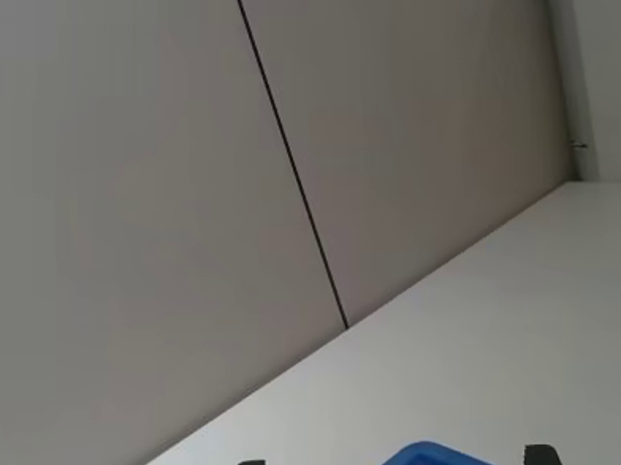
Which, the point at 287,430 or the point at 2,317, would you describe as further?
the point at 287,430

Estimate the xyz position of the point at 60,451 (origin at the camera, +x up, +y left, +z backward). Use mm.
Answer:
(-167, 188, -479)

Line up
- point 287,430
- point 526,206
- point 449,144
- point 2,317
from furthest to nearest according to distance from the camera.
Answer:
point 526,206 → point 449,144 → point 287,430 → point 2,317

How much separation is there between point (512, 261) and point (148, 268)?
37.9 cm

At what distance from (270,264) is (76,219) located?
0.17m

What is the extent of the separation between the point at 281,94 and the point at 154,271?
197 mm

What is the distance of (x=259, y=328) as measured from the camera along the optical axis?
0.58 metres

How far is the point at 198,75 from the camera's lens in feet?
1.75

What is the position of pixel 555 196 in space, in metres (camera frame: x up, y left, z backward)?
(0.047, -0.322, -0.800)

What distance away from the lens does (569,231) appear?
68.6 centimetres

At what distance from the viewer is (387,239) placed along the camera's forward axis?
668 millimetres

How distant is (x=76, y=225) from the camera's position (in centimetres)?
48.1

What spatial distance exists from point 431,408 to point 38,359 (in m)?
0.29

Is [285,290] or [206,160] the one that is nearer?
[206,160]

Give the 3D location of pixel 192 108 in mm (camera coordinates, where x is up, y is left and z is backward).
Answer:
(102, 96, -531)

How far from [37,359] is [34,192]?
0.12 metres

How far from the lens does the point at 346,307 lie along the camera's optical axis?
642mm

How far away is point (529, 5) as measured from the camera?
0.77m

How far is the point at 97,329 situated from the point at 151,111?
0.18 m

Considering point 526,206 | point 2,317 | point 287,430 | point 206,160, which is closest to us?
point 2,317

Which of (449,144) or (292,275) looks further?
(449,144)

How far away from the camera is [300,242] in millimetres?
603

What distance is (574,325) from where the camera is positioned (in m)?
0.51
